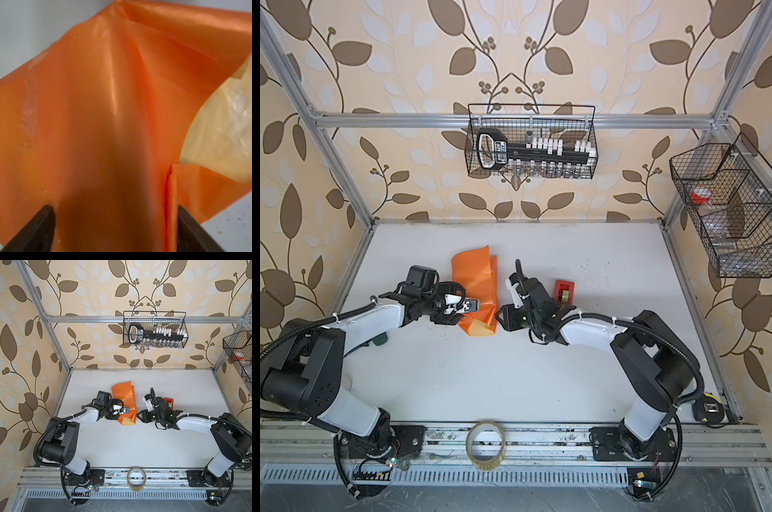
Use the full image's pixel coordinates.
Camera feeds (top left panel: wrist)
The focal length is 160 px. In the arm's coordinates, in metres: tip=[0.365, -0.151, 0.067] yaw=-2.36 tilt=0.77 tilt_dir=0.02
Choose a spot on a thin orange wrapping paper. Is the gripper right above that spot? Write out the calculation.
Thin orange wrapping paper: at (83, 107)
Where the gripper would land: (112, 215)
Error right in the image ≈ -0.002 m
Error up in the image ≈ 0.059 m
Image right, in the arm's axes = (cos(yaw), sin(yaw)) = (cos(-2.36), sin(-2.36)) = (-0.710, -0.704)
Image up, in the arm's axes = (-sin(yaw), cos(yaw)) = (0.704, -0.710)
Move = error right · image right + error up · image up = -0.002 · (-0.710, -0.704) + 0.059 · (0.704, -0.710) = (0.043, -0.040) m
New position = tip + move = (0.365, -0.151) + (0.043, -0.040) = (0.408, -0.191) m
Distance to move = √(0.043² + (-0.040)²) = 0.059 m
Lined up (within 0.02 m)? 0.059 ≥ 0.02, so no
